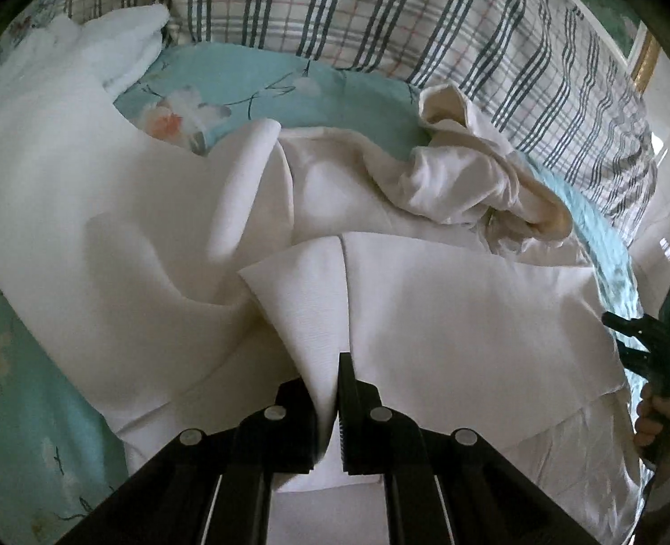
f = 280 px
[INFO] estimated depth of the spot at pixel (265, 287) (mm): 113
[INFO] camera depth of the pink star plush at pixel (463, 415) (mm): no pink star plush in this image
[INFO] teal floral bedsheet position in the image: (288, 91)
